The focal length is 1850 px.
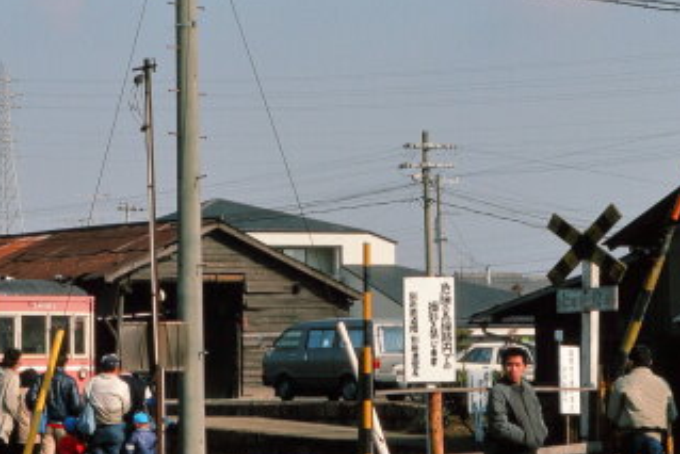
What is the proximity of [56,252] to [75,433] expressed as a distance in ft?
103

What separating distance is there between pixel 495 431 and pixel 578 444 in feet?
6.64

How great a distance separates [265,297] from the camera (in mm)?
52346

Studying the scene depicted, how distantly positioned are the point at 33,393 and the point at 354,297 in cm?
3664

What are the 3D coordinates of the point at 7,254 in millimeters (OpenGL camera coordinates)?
(-9329, -766, -51537)

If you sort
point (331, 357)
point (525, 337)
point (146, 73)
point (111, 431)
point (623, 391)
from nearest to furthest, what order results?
point (623, 391)
point (111, 431)
point (146, 73)
point (331, 357)
point (525, 337)

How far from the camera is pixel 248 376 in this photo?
52.1 m

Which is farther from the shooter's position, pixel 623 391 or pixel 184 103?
pixel 184 103

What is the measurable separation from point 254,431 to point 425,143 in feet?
111

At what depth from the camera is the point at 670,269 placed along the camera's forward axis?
102 ft

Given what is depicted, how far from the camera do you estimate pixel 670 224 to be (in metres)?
16.2

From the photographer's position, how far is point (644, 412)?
16103 mm

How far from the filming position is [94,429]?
19.6 metres

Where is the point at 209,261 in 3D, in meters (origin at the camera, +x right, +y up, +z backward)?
(-3.58, -0.94, -50.94)

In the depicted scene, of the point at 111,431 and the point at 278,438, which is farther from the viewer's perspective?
the point at 278,438

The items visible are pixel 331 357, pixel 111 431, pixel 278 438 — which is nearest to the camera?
pixel 111 431

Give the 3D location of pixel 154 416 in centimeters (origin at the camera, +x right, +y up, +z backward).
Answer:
(-216, -221, -2144)

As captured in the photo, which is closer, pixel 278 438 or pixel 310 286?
pixel 278 438

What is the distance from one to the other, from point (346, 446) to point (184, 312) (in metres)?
13.4

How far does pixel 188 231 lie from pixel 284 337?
27549mm

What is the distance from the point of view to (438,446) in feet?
50.9

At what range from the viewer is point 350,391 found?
150 feet

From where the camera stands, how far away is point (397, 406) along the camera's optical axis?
39825 mm
